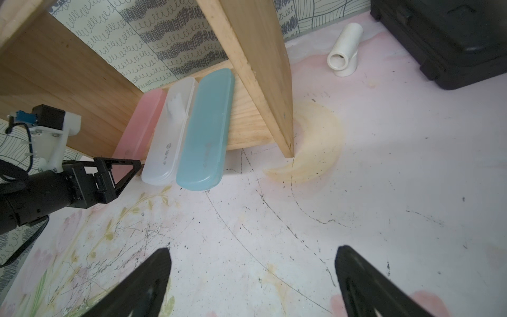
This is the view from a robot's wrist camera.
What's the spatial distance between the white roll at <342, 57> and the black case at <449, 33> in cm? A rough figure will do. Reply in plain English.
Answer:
Roughly 12 cm in a straight line.
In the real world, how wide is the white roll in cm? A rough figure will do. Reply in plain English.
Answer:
4 cm wide.
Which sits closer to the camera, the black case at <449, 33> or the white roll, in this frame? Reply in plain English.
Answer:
The black case is nearer the lens.
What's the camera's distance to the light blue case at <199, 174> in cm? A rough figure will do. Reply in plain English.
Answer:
25 cm, roughly.
